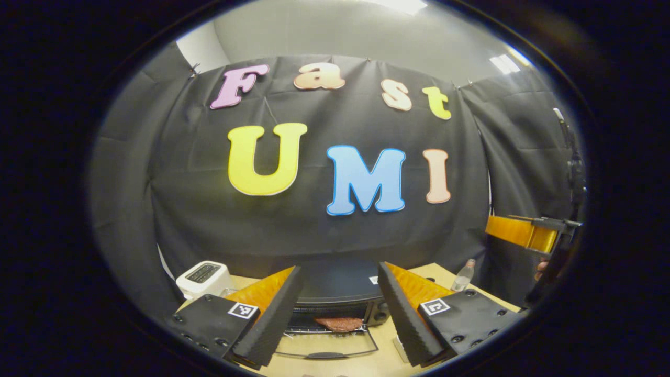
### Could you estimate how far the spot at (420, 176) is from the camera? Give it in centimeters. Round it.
77

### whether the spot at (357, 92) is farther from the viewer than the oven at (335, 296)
Yes

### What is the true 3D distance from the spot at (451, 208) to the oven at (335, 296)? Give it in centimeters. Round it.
84

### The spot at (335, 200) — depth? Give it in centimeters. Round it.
69

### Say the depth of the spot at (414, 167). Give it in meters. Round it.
0.77

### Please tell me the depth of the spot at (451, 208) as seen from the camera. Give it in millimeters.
807

